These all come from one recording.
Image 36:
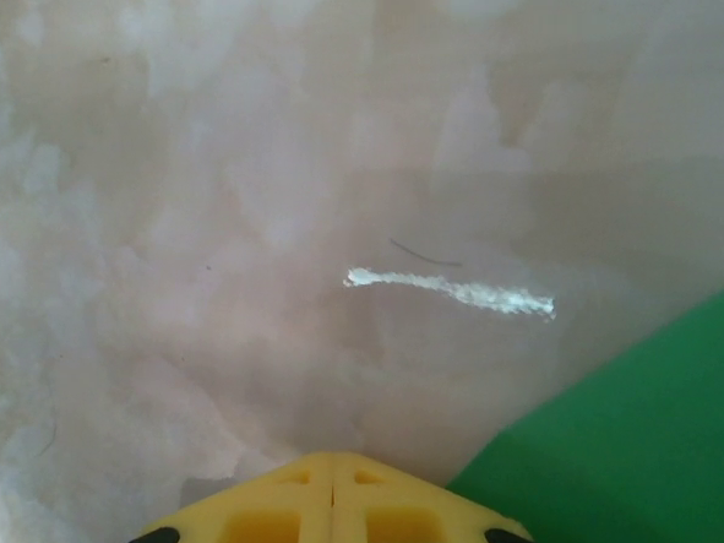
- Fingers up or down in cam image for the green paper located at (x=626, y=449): up
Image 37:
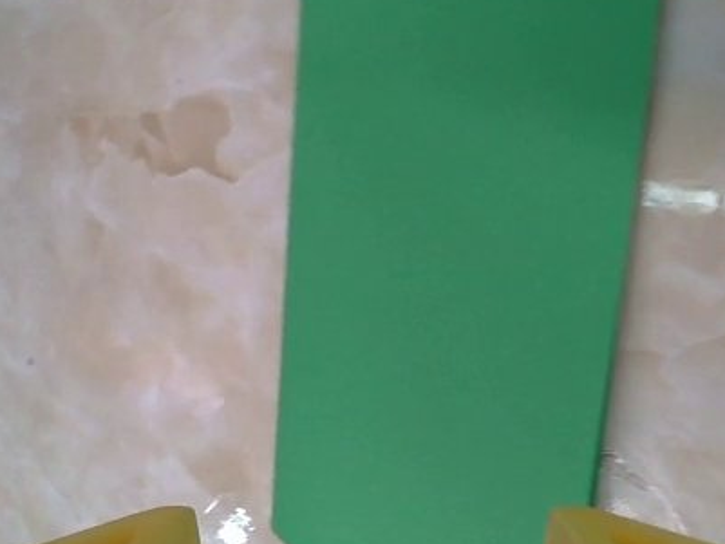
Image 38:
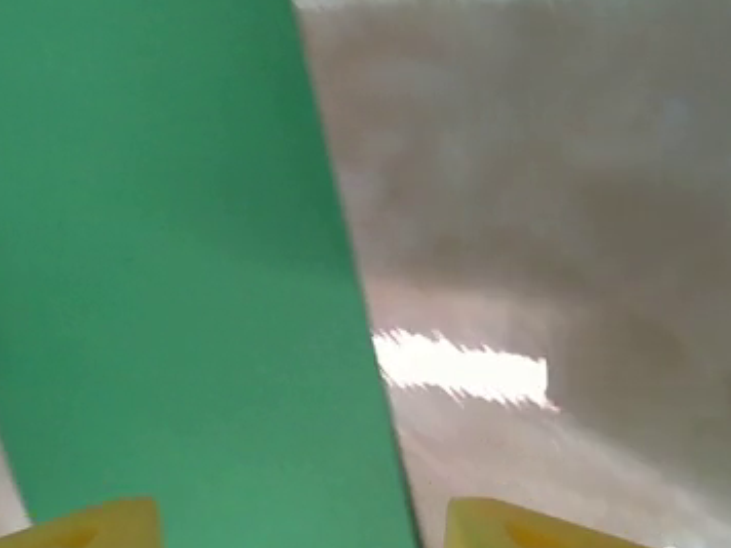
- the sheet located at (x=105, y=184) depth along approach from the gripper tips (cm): 6
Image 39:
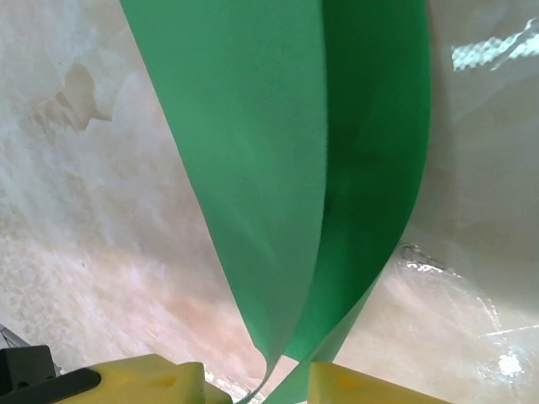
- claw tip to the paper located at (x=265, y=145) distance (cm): 7
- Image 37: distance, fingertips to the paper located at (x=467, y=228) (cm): 11
